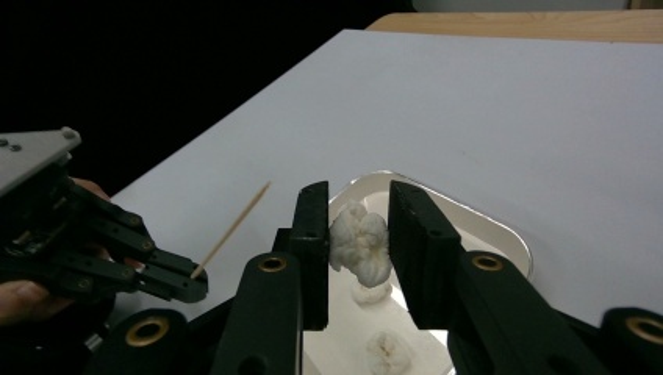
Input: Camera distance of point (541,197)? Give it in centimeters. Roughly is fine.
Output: 23 cm
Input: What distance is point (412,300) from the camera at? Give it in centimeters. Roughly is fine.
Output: 8 cm
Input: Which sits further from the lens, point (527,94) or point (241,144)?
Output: Point (241,144)
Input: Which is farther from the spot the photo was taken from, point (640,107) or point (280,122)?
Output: Point (280,122)
